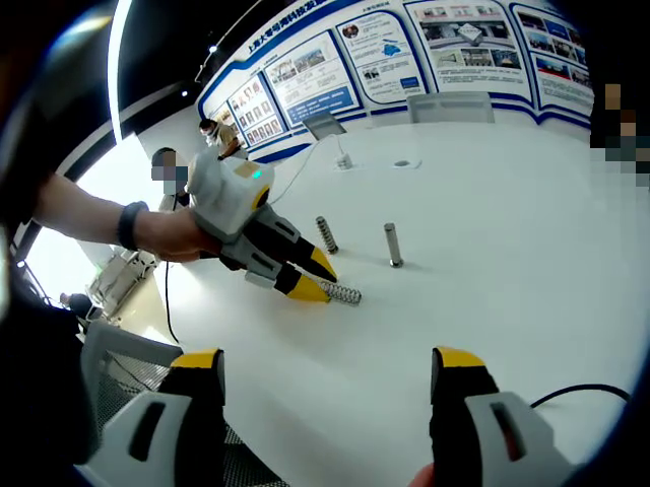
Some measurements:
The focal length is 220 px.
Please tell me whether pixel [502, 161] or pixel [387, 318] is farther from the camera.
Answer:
Pixel [502, 161]
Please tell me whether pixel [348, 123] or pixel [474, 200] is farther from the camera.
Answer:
Pixel [348, 123]
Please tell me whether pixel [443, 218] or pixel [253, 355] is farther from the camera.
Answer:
Pixel [443, 218]
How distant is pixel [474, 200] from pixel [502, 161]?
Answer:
22.2 centimeters
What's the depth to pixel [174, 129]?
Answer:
311.3 centimeters
